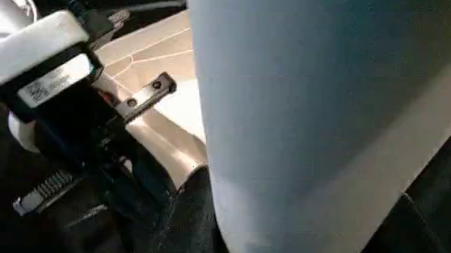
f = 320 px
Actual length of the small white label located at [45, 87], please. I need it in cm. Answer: About 3.4cm.
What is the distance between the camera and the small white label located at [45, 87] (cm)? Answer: About 14.4cm.
